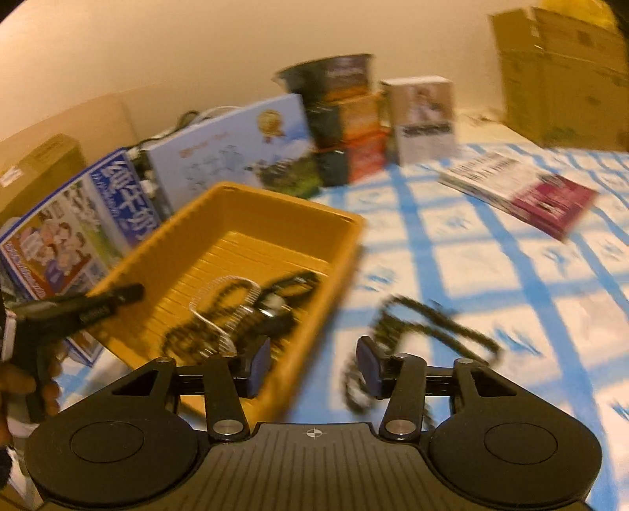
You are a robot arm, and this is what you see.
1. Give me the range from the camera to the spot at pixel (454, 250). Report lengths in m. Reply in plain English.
The spot at pixel (454, 250) is at a depth of 0.325 meters.
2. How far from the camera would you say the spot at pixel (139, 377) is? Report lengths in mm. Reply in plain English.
The distance between the lens and the spot at pixel (139, 377) is 74 millimeters.
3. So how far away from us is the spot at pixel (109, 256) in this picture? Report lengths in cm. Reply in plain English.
The camera is separated from the spot at pixel (109, 256) by 36.3 centimeters.
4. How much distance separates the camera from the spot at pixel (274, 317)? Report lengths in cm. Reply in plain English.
From where the picture was taken, the spot at pixel (274, 317) is about 27.3 centimeters away.
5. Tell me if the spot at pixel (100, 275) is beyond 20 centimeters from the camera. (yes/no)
Yes
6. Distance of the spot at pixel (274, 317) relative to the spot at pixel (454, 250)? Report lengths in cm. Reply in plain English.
Taking depth into account, the spot at pixel (454, 250) and the spot at pixel (274, 317) are 22.4 centimeters apart.
